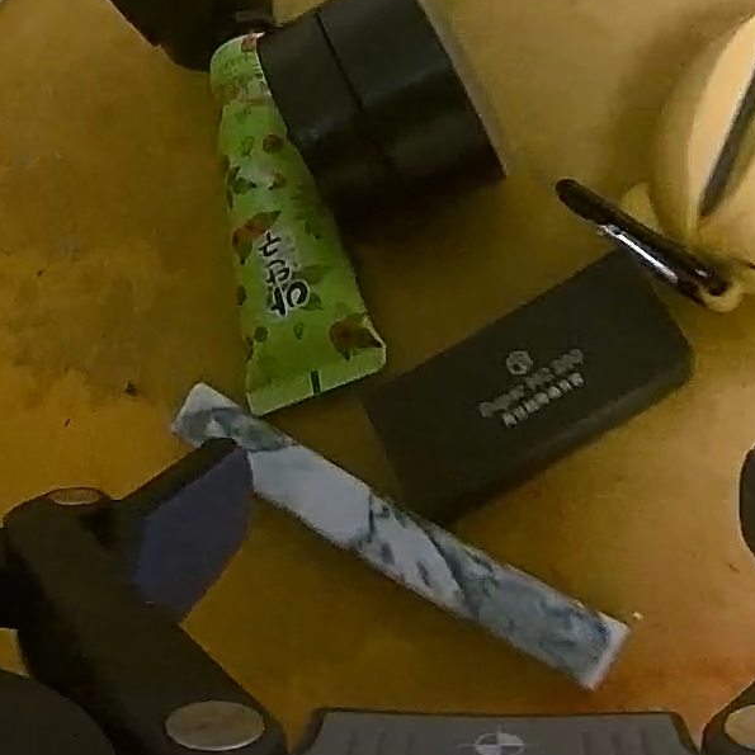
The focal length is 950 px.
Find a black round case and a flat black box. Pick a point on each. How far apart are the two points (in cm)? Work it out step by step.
Black round case: pixel (392, 103), depth ≈ 18.8 cm
Flat black box: pixel (527, 382), depth ≈ 19.0 cm
Difference across the image ≈ 6.2 cm
Depth difference = 19.0 - 18.8 = 0.2 cm
Distance = √(difference across the image² + depth difference²) = √(6.2² + 0.2²) = 6.2 cm
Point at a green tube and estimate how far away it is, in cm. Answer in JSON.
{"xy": [286, 231], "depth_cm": 21.0}
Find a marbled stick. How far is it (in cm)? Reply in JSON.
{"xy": [406, 547], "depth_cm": 18.7}
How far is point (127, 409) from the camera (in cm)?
22.3
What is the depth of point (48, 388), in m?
0.228
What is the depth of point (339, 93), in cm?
18.9
